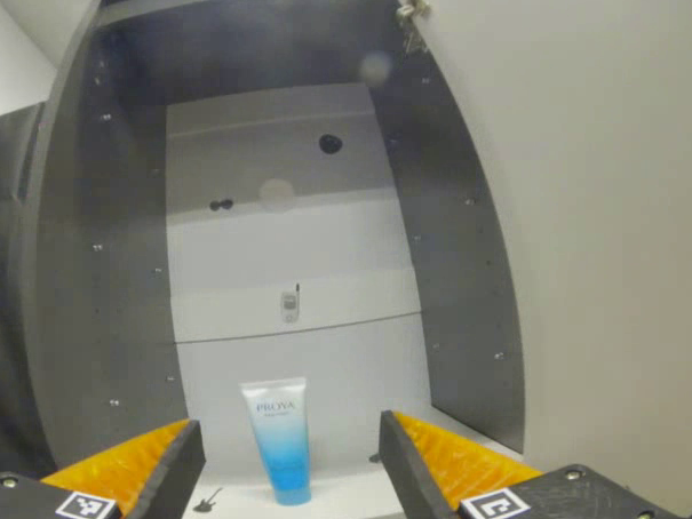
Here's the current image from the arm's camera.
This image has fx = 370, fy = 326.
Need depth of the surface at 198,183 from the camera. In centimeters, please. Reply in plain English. Seen from the camera, the surface at 198,183 lies at a depth of 53.2 centimeters.
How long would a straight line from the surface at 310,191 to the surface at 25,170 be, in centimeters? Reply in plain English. The segment joining the surface at 310,191 and the surface at 25,170 has a length of 83.1 centimeters.
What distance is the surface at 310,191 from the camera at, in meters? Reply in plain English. The estimated depth of the surface at 310,191 from the camera is 0.550 meters.
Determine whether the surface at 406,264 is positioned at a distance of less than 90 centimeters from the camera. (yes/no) yes
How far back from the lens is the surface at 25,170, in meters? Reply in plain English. The range from the camera to the surface at 25,170 is 0.682 meters.
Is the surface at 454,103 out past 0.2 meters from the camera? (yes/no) yes
